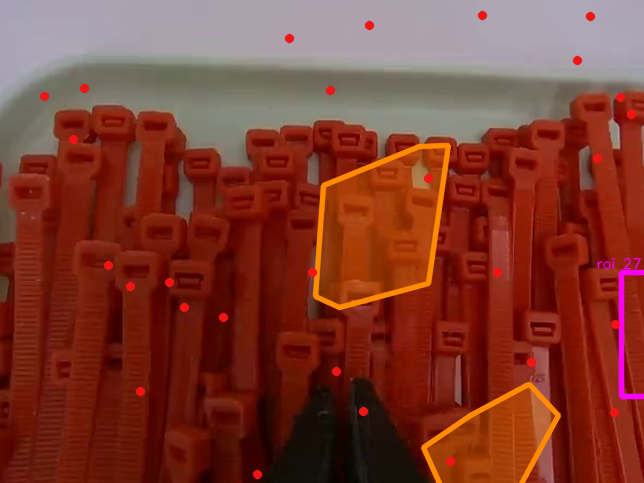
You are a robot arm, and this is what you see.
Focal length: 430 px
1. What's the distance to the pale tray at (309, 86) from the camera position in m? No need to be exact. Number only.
0.13
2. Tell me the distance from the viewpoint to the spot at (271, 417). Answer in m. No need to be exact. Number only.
0.10
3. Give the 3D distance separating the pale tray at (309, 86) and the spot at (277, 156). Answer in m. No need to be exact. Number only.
0.03
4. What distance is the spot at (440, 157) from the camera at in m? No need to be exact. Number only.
0.12
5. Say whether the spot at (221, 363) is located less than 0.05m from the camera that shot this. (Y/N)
N.
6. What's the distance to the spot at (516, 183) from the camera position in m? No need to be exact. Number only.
0.11
